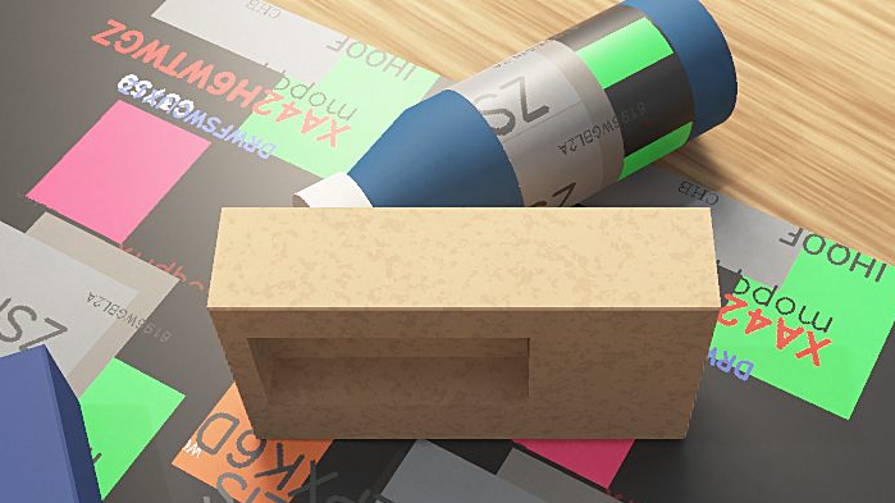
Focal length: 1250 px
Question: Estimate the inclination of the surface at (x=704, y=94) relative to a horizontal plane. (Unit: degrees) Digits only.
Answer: 66

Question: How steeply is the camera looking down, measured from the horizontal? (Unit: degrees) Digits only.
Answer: 55

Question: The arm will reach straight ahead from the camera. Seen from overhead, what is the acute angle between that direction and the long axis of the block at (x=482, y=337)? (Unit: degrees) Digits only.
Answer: 86

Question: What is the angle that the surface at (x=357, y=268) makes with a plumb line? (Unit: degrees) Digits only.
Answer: 90

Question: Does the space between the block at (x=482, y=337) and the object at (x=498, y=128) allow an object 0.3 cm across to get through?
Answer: yes

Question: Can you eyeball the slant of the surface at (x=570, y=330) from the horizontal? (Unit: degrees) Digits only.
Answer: 90

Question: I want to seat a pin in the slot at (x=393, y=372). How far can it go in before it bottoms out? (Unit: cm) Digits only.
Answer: 1.3

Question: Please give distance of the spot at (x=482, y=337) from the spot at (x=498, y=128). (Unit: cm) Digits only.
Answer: 6.7

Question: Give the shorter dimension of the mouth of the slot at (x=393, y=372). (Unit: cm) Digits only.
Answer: 3.1

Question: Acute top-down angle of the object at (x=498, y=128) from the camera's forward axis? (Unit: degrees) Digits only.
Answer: 60

